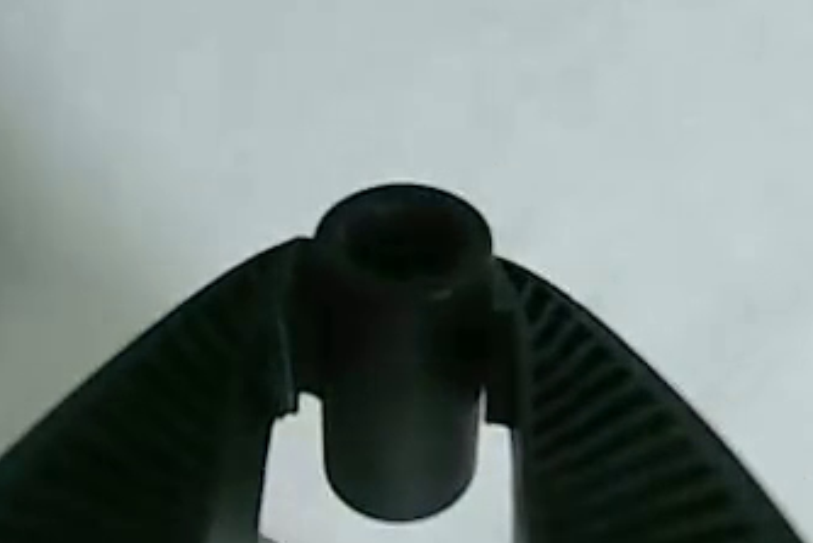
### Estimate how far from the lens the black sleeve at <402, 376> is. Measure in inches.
5

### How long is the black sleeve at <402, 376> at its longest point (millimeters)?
43

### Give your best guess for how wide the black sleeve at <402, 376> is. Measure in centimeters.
2

